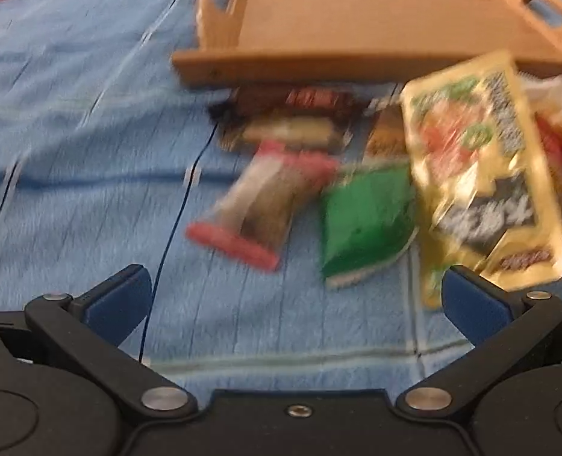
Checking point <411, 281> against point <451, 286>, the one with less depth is point <451, 286>.
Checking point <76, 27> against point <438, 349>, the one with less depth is point <438, 349>.
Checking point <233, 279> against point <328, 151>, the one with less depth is point <233, 279>.
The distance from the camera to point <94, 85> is 31.0 centimeters.
